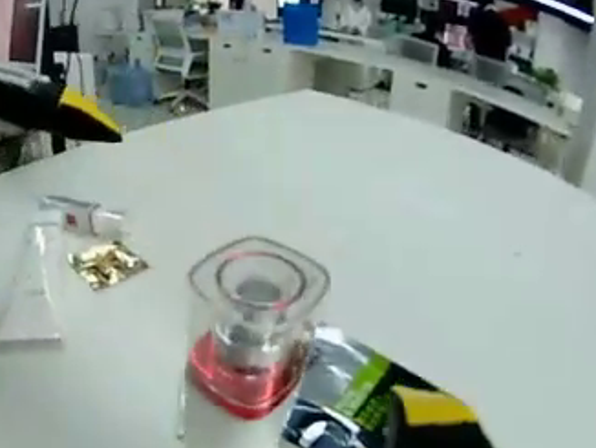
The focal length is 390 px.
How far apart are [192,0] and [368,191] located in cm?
557.0

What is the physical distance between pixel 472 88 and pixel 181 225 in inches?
92.87

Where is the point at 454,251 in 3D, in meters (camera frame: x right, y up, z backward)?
(0.207, -0.034, -0.472)

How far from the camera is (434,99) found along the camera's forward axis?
2143 mm

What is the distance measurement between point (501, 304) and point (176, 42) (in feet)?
11.261

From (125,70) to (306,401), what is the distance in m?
3.570

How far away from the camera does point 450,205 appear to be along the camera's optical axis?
0.588 meters

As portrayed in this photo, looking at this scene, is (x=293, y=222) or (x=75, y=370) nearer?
(x=75, y=370)

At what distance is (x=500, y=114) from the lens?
279.0 centimetres

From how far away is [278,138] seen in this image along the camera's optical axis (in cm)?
74.7

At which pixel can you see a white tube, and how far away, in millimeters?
[33,295], 264 millimeters

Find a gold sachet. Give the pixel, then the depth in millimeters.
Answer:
(105, 266), 346 millimeters

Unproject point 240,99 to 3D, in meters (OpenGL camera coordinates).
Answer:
(-0.421, 0.985, -2.918)

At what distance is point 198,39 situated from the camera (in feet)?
10.083

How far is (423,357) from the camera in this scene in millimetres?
313

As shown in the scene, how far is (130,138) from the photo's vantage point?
0.667 meters

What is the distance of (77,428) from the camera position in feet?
0.647

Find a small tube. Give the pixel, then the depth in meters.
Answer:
[81, 216], 0.381 meters

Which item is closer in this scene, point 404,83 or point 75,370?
point 75,370

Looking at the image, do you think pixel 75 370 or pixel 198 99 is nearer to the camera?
pixel 75 370
